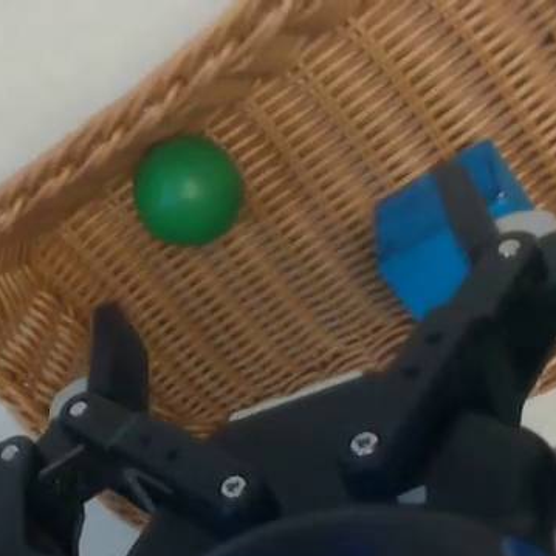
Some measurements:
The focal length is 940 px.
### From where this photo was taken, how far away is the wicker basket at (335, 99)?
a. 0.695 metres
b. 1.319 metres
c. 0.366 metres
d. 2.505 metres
c.

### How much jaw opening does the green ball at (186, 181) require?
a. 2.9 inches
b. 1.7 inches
b.

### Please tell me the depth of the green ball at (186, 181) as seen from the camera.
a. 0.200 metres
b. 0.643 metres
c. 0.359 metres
c.

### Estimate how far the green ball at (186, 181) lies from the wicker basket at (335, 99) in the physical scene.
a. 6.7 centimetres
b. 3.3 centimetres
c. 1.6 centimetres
a.

